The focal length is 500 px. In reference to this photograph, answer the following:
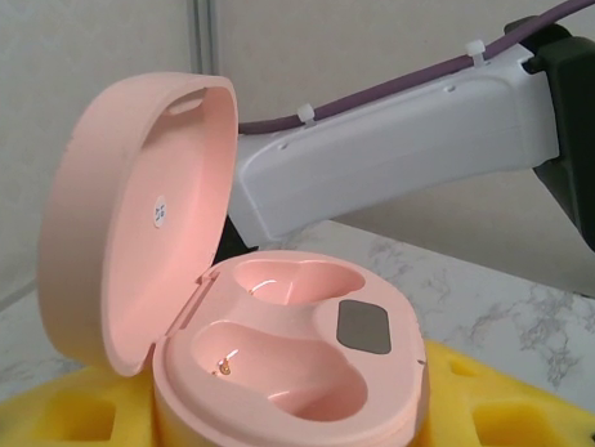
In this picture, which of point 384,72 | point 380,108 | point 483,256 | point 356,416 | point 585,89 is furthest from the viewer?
point 483,256

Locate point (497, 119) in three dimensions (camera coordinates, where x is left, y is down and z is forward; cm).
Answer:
(-9.9, -5.1, 24.9)

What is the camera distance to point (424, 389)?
0.224 ft

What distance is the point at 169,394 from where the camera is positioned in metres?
0.06

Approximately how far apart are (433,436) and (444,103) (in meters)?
0.22

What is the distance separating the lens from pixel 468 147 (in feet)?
0.85

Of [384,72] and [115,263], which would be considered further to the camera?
[384,72]

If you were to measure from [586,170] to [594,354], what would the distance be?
0.43m

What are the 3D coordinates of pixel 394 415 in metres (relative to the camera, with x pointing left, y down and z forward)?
(-0.012, 0.023, 0.061)

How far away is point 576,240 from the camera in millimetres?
707

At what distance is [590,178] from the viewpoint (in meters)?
0.24

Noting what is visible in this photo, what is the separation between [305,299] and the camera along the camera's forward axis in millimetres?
102

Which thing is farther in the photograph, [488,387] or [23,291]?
[23,291]

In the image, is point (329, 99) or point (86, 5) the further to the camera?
point (329, 99)

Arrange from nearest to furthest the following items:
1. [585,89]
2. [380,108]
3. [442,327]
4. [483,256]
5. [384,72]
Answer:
[585,89]
[380,108]
[442,327]
[384,72]
[483,256]

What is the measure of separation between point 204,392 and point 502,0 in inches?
26.85

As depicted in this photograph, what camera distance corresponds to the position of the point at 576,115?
0.753 feet

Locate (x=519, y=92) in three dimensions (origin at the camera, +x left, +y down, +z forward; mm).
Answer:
(-106, -62, 239)

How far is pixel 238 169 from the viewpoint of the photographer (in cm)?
27.4

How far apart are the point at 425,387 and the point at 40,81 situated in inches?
25.86

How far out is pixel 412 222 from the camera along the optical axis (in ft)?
2.71

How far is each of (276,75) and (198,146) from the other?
0.76 m
